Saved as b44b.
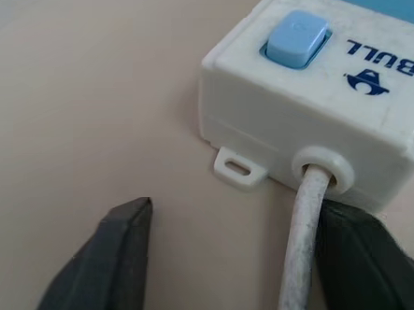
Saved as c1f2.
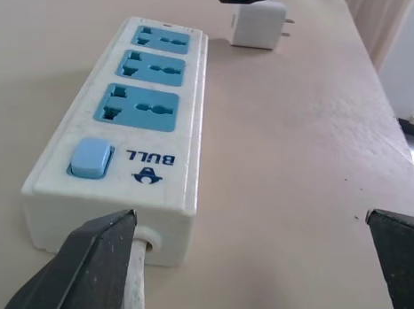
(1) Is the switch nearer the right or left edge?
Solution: Left
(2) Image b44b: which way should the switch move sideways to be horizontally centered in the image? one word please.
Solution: Left
